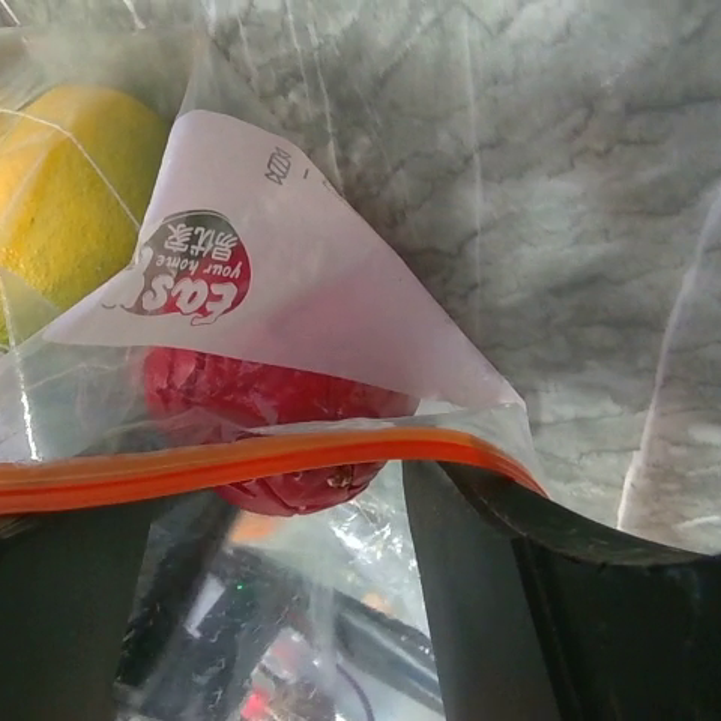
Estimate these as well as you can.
If a sonar at the camera pinged, whose echo would come back last, the green-and-yellow fruit located at 36,226 or the orange zip strip?
A) the green-and-yellow fruit
B) the orange zip strip
A
If a robot cleared objects in order of distance from the camera, nearest first, would the green-and-yellow fruit located at 36,226 be cleared before the orange zip strip?
A) yes
B) no
B
If this photo were printed on thin paper, held up to a light and viewed from the back, on which side would the orange zip strip be: left or right?
A) right
B) left
A
Would a small pan to the left move the orange zip strip closer to the edge of the picture?
A) yes
B) no
B
